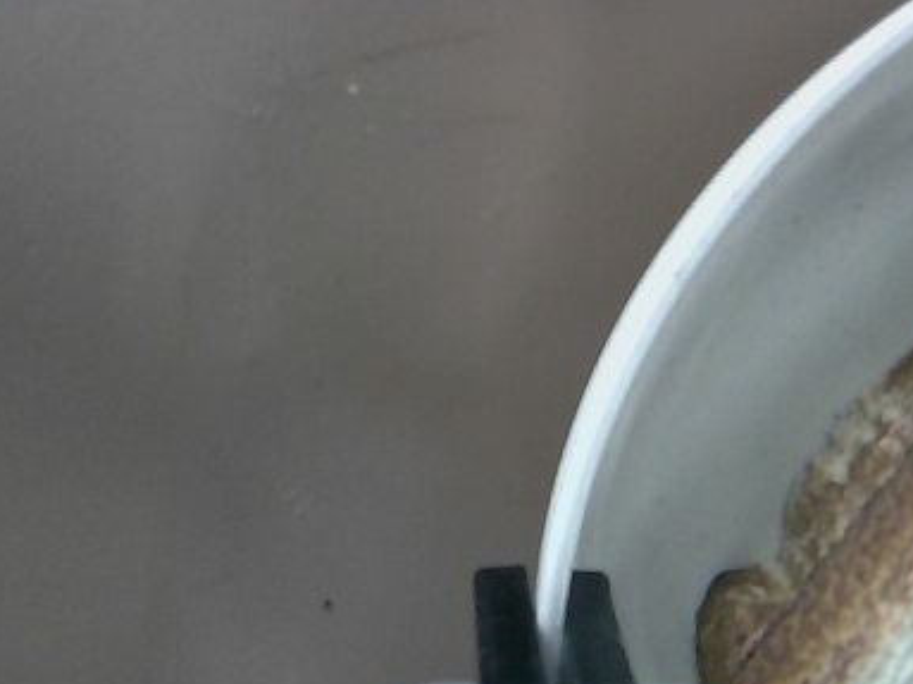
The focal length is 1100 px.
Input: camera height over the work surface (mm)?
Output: 181 mm
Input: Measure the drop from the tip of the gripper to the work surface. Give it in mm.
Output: 49 mm
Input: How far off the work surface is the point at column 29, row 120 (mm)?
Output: 0 mm
